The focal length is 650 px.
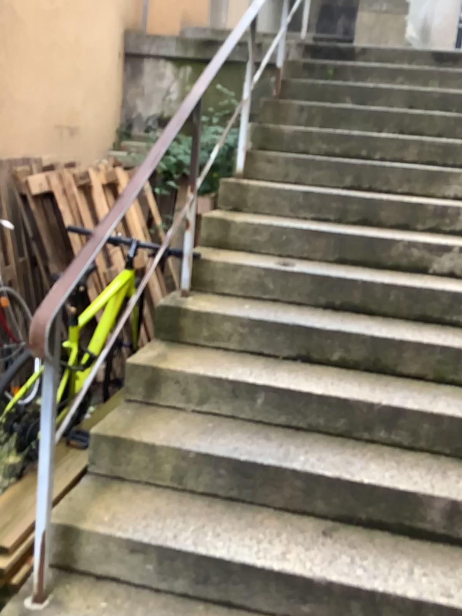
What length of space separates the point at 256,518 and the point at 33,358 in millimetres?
904

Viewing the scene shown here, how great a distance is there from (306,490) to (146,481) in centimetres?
57

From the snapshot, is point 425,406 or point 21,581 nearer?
point 21,581

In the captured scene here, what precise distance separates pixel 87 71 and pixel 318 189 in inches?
87.3

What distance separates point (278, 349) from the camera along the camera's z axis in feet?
9.19

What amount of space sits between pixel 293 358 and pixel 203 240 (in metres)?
0.97

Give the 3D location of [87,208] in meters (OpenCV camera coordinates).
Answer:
(-0.80, -0.55, 3.67)

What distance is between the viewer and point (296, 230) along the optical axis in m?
3.35

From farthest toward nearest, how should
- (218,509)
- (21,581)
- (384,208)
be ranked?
(384,208) > (218,509) > (21,581)

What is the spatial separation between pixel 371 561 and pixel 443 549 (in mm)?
270

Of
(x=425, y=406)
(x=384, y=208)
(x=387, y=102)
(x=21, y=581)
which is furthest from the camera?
(x=387, y=102)

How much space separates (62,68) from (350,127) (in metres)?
1.97

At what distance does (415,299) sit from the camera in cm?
297

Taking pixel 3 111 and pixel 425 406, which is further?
pixel 3 111

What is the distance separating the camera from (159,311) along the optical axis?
2.93 m

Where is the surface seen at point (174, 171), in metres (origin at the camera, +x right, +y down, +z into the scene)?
(-0.40, -0.99, 4.73)

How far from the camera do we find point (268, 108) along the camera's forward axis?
4.44 metres

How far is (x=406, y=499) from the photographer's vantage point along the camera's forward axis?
7.08ft

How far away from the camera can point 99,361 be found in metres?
2.54

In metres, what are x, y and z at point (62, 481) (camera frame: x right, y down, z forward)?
(-0.61, 0.62, 2.36)

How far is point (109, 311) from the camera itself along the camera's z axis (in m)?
2.77

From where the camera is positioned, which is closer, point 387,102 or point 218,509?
point 218,509

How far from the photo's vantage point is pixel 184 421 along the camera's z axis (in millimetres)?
2527
